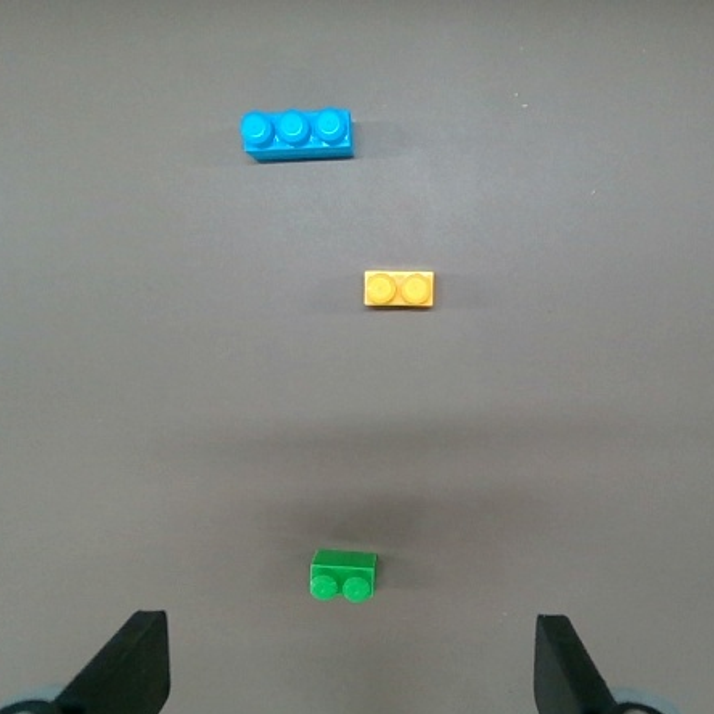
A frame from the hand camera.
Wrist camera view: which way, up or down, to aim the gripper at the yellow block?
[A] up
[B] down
[A]

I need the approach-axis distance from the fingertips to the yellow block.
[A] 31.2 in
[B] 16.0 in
[B]

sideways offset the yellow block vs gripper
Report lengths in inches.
0.1 in right

